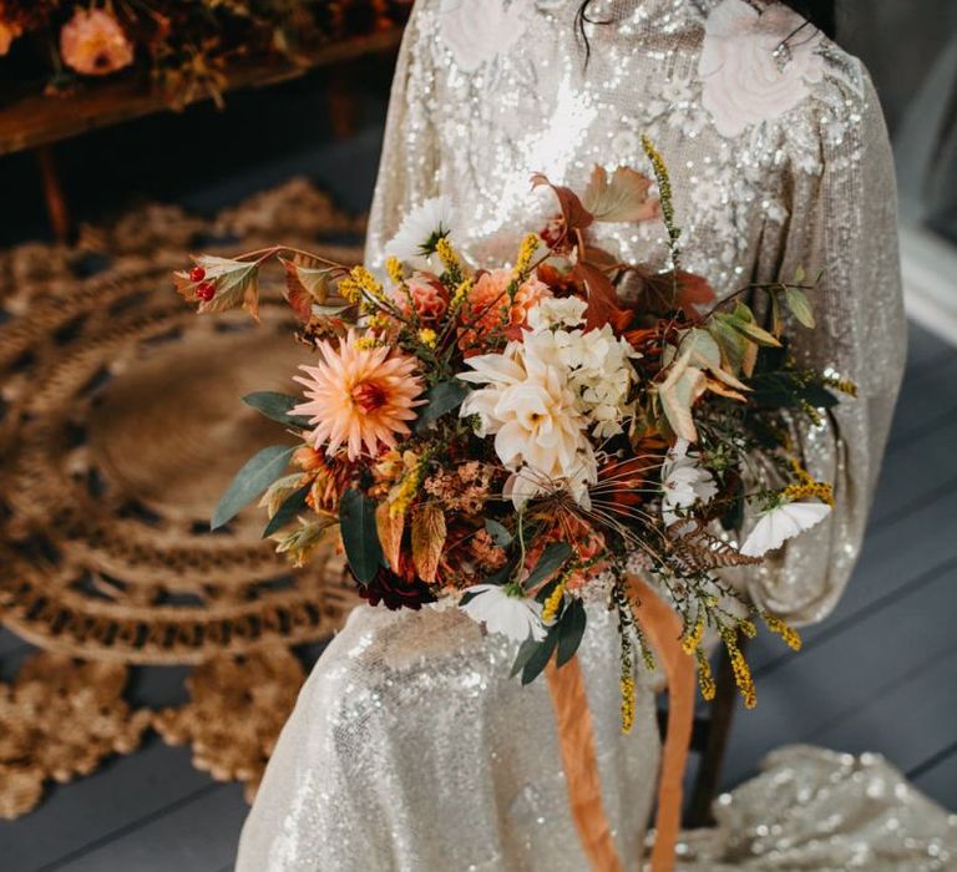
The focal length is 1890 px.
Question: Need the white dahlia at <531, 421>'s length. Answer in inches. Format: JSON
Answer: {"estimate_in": 4.9}

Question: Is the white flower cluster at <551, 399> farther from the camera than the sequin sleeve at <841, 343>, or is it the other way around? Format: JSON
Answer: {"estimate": "sequin sleeve"}

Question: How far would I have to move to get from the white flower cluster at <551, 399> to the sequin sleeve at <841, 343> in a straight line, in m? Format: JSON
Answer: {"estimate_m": 0.390}

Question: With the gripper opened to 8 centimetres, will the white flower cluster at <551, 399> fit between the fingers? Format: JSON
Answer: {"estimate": false}

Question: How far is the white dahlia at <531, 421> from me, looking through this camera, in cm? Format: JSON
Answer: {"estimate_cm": 136.2}

